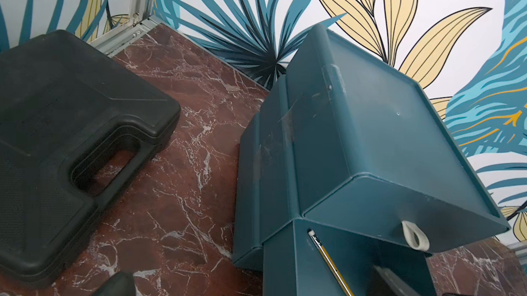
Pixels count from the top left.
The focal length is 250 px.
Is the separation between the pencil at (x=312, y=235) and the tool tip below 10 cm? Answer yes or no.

No.

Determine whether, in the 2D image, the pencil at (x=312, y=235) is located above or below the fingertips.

Above.

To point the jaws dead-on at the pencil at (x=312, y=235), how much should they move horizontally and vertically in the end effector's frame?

7.3 cm to the right, 14.3 cm down.

